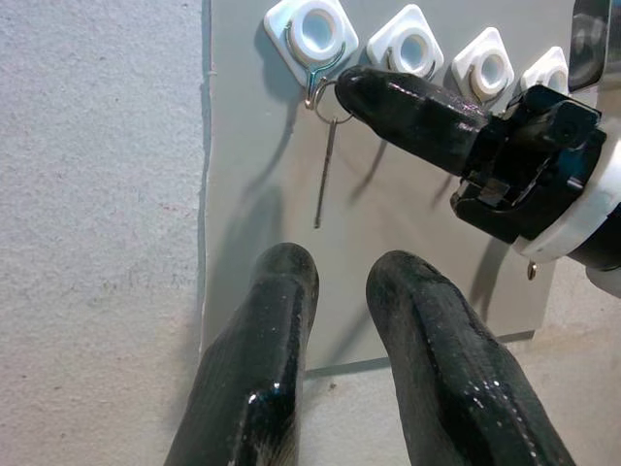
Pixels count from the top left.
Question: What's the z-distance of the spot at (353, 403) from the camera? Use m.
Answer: about 0.288 m

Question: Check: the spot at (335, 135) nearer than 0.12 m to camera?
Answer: no

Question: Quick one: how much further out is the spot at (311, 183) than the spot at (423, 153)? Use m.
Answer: about 0.062 m

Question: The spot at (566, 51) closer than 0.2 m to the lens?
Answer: no

